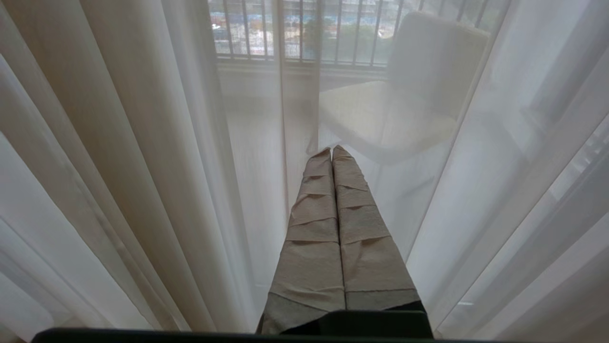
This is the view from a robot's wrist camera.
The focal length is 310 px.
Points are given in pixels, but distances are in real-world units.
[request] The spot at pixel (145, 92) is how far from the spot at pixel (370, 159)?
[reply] Roughly 13.1in.
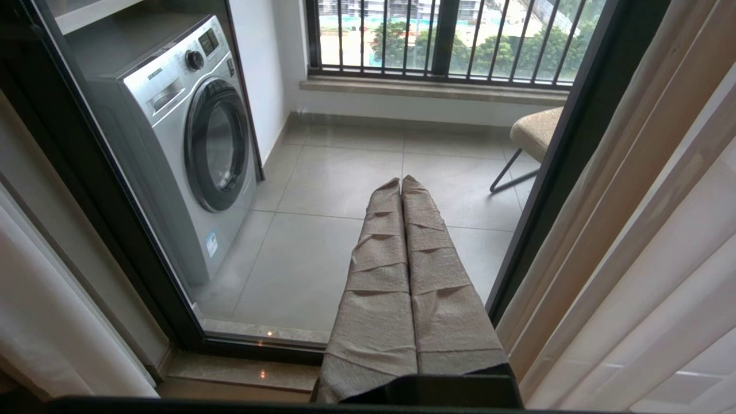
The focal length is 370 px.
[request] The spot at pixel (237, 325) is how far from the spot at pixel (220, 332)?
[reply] Roughly 1.9in.
